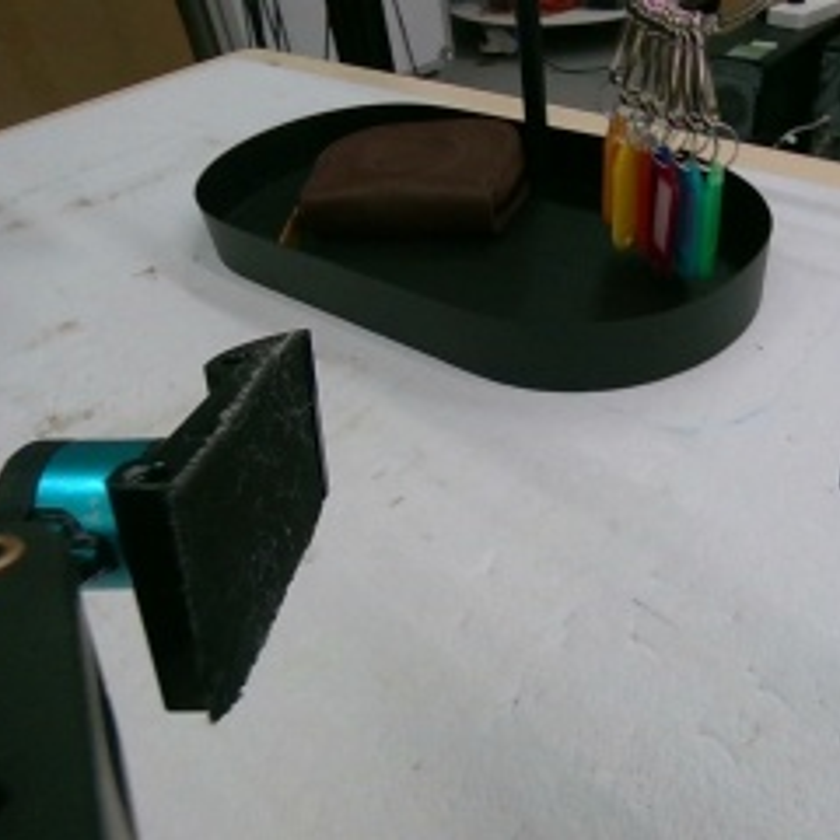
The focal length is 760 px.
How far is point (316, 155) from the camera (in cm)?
44.8
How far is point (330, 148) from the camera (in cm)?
40.7
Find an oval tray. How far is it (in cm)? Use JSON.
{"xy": [512, 278], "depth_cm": 34.0}
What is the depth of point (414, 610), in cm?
21.3
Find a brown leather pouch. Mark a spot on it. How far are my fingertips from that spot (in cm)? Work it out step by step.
Where the fingertips would meet: pixel (584, 463), depth ≈ 11.2 cm
Brown leather pouch: pixel (407, 180), depth ≈ 36.6 cm
Forward = object depth − fingertip depth = 36.6 − 11.2 = 25.4 cm
Right of the fingertips ≈ -6.5 cm
Down from the fingertips ≈ -12.1 cm
Distance = √(forward² + right² + down²) = √(25.4² + (-6.5)² + (-12.1)²) = 28.9 cm
